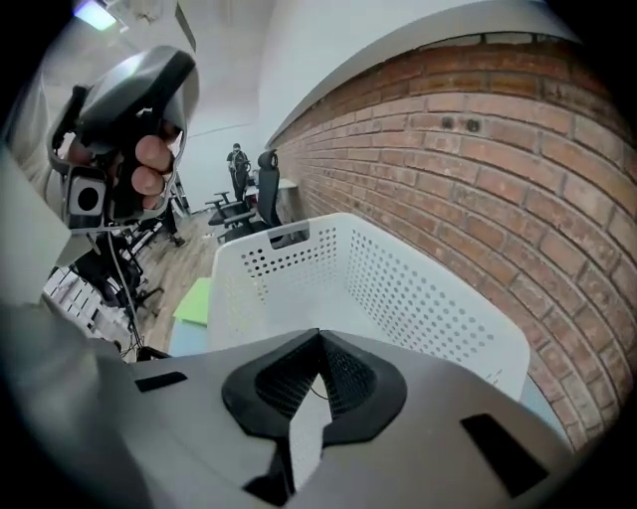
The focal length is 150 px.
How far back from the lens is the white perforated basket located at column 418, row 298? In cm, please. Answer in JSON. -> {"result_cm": 18.4}
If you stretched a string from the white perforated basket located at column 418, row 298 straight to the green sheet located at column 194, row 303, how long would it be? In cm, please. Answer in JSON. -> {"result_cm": 53.0}
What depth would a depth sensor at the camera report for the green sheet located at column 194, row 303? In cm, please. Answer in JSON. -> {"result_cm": 34.7}
